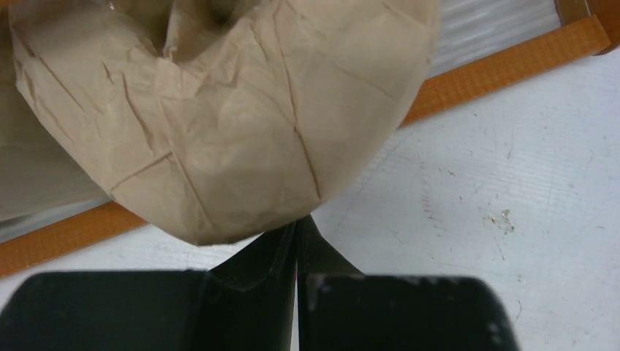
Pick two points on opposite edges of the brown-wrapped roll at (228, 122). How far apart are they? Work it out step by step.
True size: about 8.8 cm
Edge pixels: (41, 122), (400, 122)
Size in the image = 400 - 41 = 359 px
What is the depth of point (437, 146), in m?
0.200
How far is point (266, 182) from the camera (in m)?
0.074
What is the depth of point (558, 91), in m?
0.196
